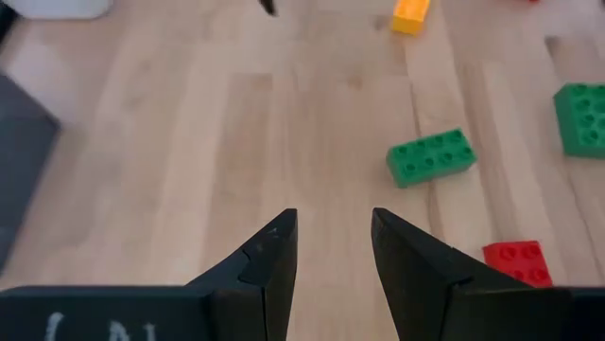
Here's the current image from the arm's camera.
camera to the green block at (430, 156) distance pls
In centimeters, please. Around 24.9 centimeters.
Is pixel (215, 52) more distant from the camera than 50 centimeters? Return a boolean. False
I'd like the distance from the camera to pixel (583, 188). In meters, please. Around 0.247 meters.
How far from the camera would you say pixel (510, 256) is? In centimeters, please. Around 21.5 centimeters.
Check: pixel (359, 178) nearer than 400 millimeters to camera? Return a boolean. True
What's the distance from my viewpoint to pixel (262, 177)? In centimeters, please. Around 27.5 centimeters.
